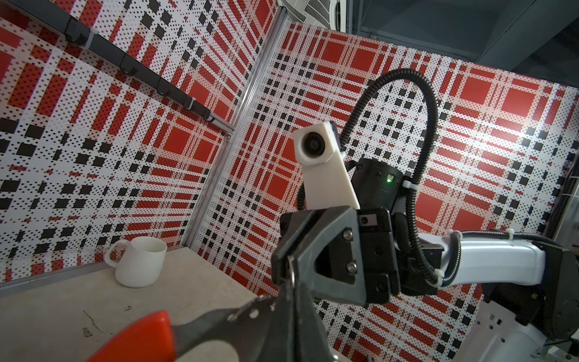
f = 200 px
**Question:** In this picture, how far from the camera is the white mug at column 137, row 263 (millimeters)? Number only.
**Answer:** 483

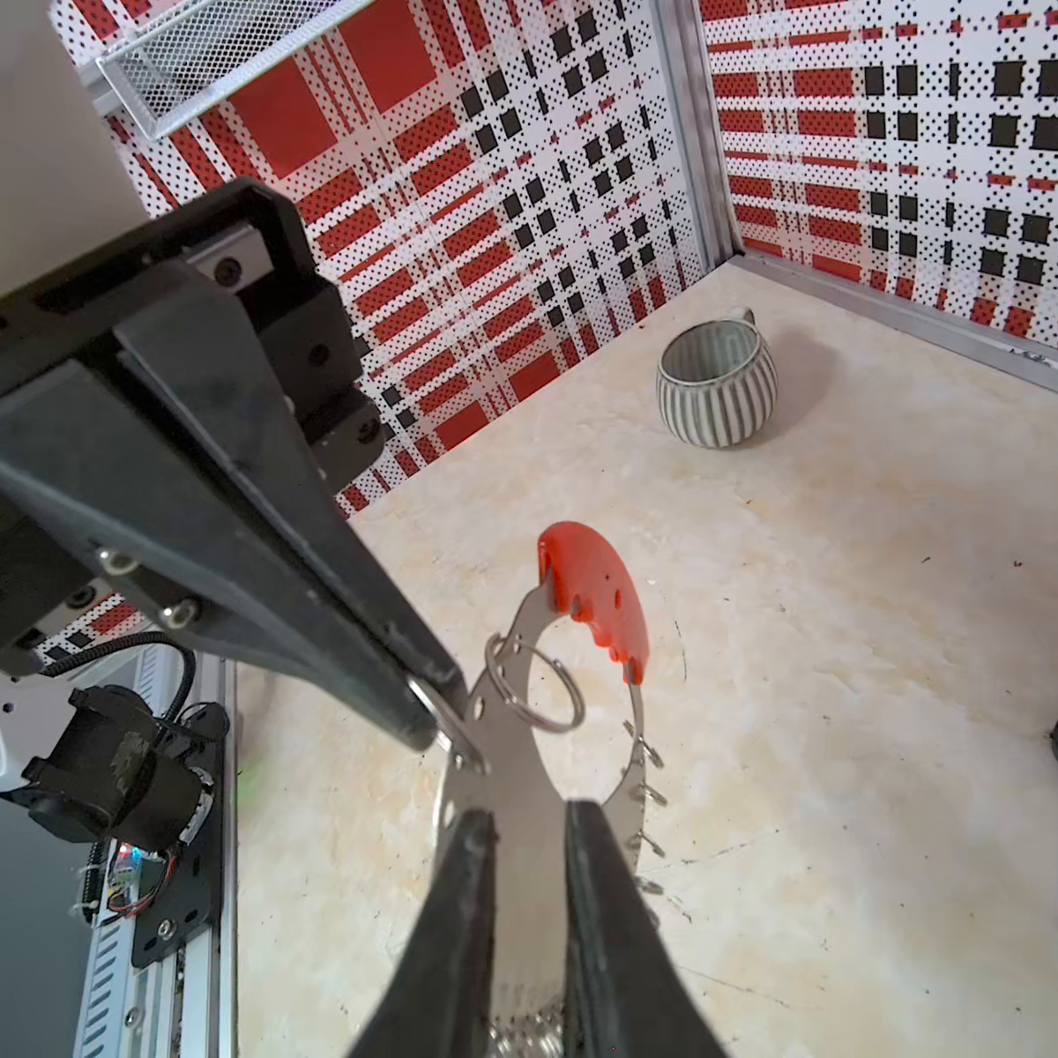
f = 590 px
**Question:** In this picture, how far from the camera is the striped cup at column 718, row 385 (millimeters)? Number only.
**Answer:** 481

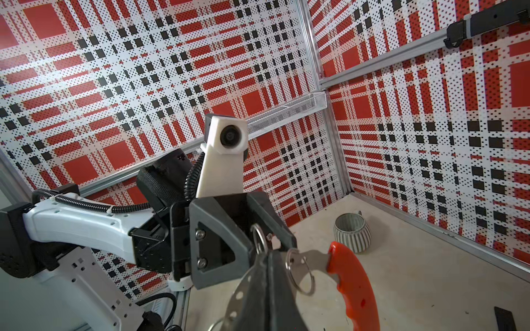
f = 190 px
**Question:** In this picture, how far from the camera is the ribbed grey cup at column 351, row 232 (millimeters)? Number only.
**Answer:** 506

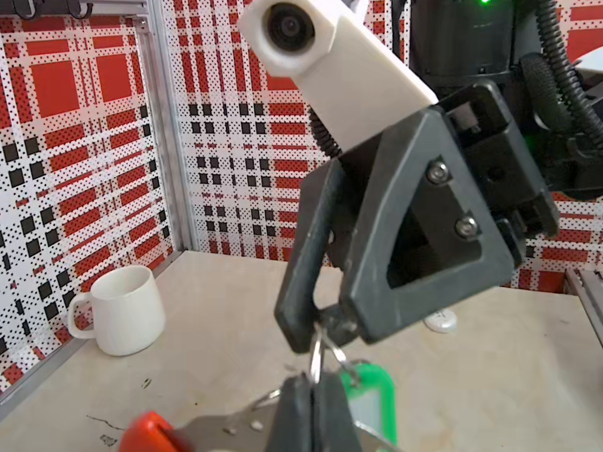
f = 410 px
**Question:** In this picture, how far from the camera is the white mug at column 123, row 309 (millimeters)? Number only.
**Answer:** 555

